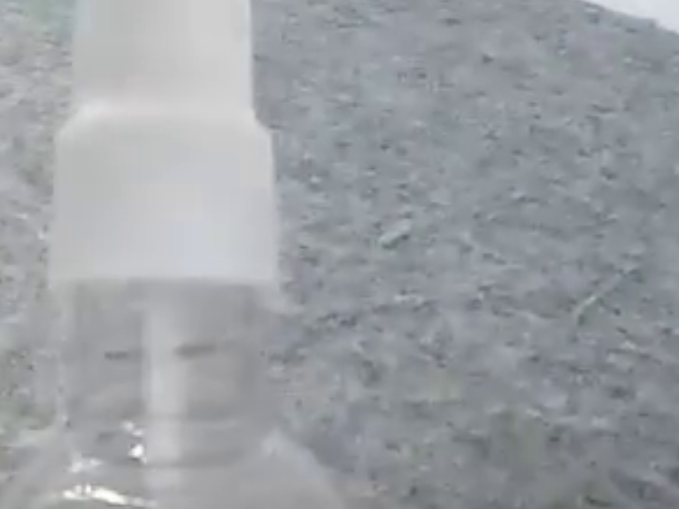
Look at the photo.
1. In terms of depth, which comes first from the camera: the surface at (468, 256) or the surface at (315, 105)? Return JSON.
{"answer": "surface at (468, 256)"}
2. So how far away from us is the surface at (573, 138) in this picture in inches? Return JSON.
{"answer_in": 15.8}
3. Which is closest to the camera between the surface at (561, 152) and the surface at (668, 454)? Return JSON.
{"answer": "surface at (668, 454)"}
4. What distance is the surface at (619, 342) from the camera at in inches? Return JSON.
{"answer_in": 12.9}
5. please estimate depth for the surface at (510, 331)
In inches, please. Return JSON.
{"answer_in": 12.8}
